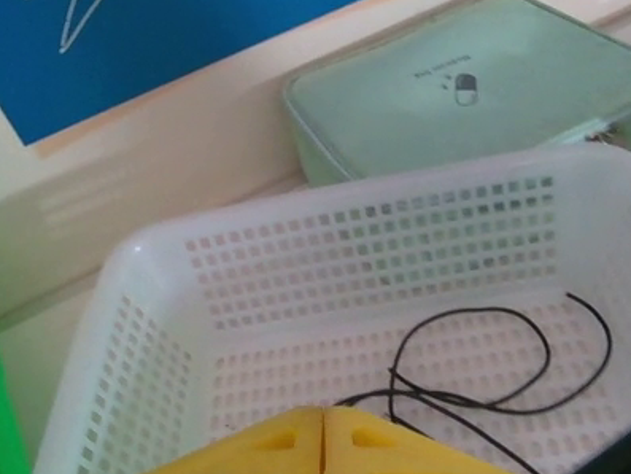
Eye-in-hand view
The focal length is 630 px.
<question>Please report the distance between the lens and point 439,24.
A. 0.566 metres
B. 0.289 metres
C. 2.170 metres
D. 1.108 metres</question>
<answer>A</answer>
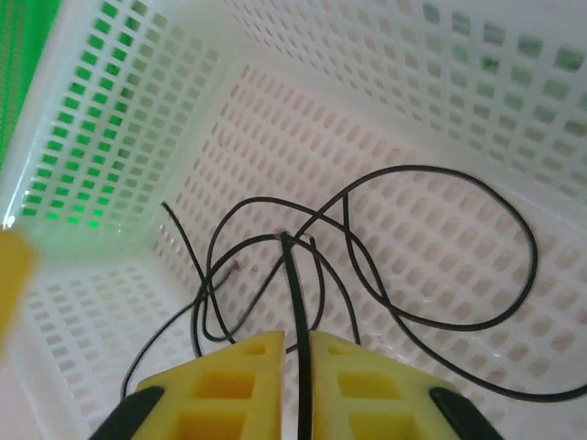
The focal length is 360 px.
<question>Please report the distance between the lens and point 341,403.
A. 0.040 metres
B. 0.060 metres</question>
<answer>B</answer>
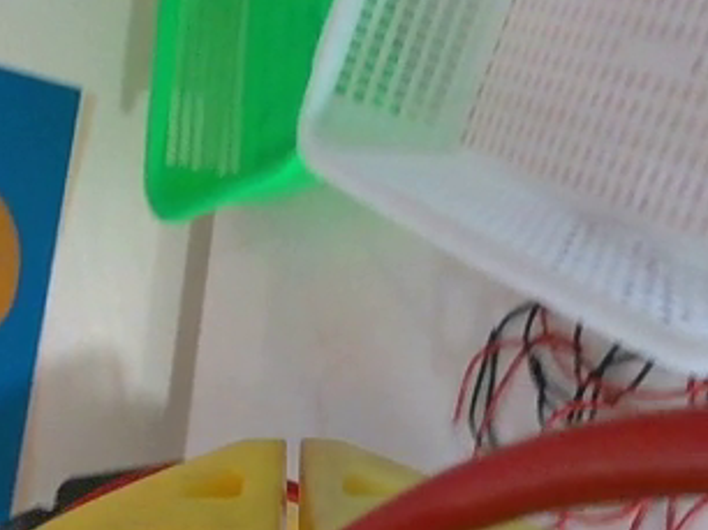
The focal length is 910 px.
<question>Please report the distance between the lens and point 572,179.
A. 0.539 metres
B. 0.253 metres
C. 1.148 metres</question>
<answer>A</answer>
